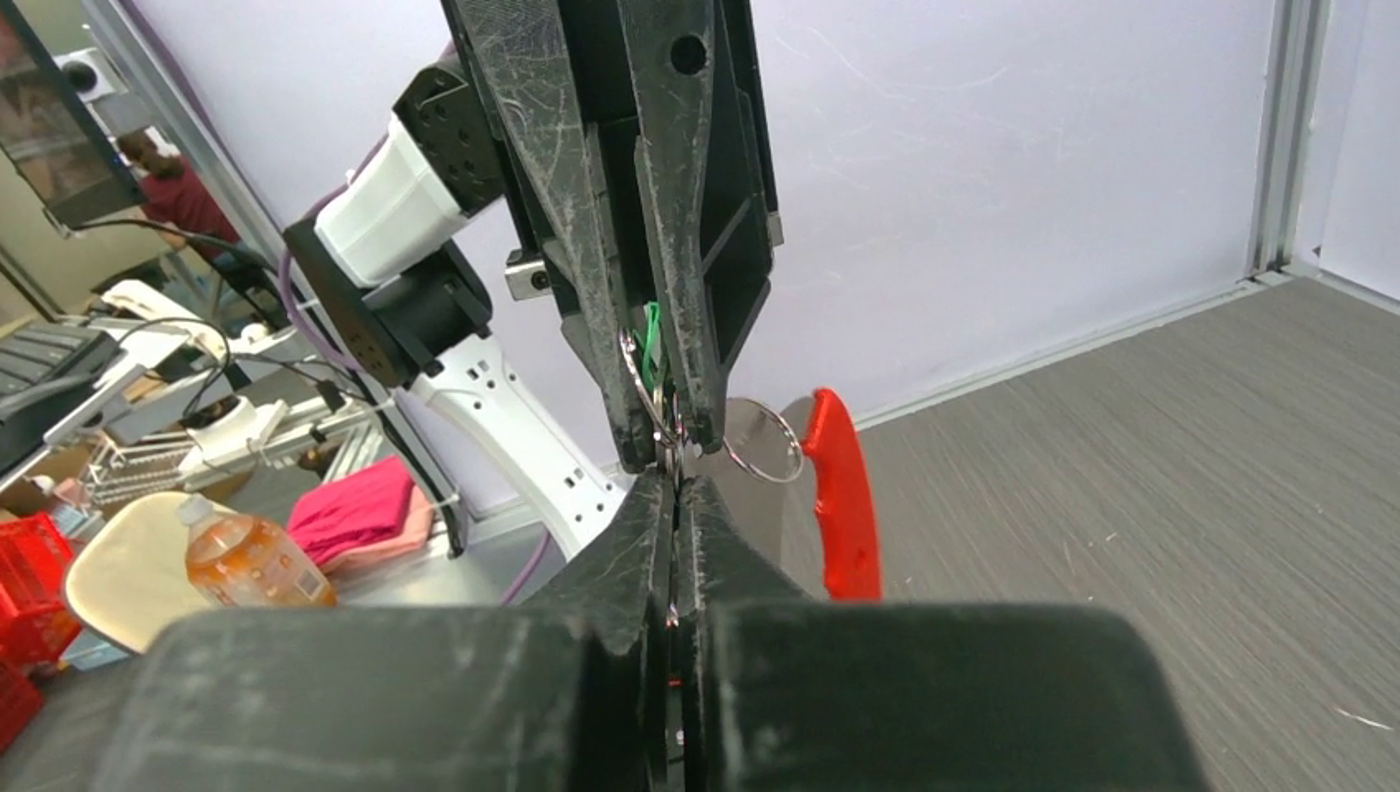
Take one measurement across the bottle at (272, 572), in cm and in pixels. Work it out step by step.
Real size: about 15.8 cm
Opposite edges: (190, 543), (334, 595)
Size in pixels = sqrt((334 - 190)^2 + (595 - 543)^2) = 153 px
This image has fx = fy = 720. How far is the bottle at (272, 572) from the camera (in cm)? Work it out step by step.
Depth = focal length * real size / size in pixels = 720 * 15.8 / 153 = 74.4 cm
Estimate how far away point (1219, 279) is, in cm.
85.7
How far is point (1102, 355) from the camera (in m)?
0.77
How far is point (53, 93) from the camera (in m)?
0.51
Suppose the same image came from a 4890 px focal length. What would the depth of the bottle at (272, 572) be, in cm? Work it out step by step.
Depth = focal length * real size / size in pixels = 4890 * 15.8 / 153 = 505.0 cm
